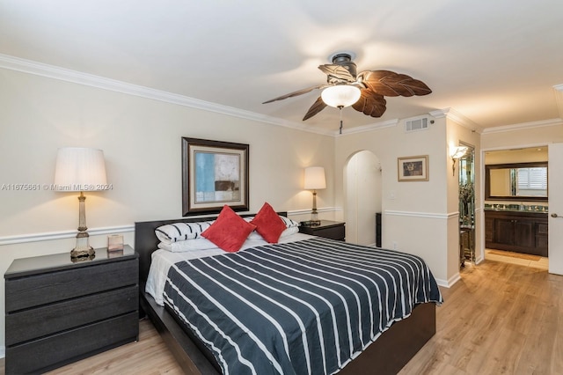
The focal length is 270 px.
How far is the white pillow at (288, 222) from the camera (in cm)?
370.8
